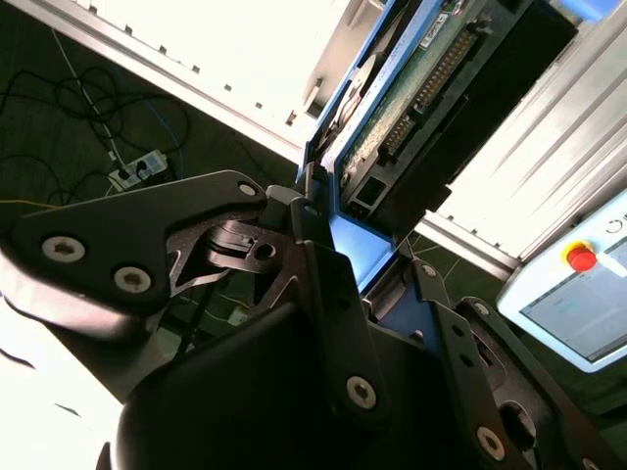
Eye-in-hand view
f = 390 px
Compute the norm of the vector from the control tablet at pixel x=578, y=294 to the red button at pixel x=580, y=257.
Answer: roughly 3.1 inches
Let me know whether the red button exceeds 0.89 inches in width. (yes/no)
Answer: yes
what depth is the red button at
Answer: roughly 17.9 inches
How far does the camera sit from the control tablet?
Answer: roughly 19.8 inches
